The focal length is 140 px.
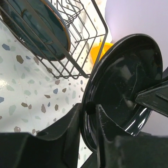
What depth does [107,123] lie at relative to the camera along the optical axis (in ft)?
0.297

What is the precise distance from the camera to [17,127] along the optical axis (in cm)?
26.7

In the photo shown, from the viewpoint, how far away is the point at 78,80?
0.449m

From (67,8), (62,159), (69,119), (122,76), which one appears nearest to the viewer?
(62,159)

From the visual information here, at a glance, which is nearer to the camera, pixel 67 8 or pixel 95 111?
pixel 95 111

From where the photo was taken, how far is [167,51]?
1.981 ft

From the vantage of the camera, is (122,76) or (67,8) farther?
(67,8)

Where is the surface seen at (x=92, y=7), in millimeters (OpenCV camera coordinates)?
(35, -298, 529)

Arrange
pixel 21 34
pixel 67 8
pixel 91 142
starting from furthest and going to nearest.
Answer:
pixel 67 8 > pixel 21 34 > pixel 91 142

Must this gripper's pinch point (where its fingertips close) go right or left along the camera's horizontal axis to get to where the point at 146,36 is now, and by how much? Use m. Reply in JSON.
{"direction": "right", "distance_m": 0.066}

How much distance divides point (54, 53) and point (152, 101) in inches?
7.97

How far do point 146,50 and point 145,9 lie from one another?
59.3 cm

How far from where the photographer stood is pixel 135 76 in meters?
0.187

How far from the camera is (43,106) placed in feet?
1.060

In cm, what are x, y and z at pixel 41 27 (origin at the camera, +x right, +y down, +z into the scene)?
(-7.3, -9.8, 24.4)

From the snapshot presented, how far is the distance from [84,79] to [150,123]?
1.562ft

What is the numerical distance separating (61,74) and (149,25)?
52.2 cm

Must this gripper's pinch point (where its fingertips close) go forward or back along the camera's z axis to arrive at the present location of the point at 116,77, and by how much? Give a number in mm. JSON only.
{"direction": "forward", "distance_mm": 19}

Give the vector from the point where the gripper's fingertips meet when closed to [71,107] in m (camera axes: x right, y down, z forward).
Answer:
(-0.042, 0.043, 0.247)

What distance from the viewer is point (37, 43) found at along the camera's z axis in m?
0.283

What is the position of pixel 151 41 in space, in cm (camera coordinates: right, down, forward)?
(8.1, -5.1, 15.7)

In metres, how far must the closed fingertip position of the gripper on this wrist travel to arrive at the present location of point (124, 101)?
0.068

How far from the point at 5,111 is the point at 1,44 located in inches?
5.12

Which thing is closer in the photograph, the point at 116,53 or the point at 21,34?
the point at 116,53

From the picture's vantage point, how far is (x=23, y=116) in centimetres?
28.1

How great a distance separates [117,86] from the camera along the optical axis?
17.4cm

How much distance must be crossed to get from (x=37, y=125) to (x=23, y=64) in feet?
0.439
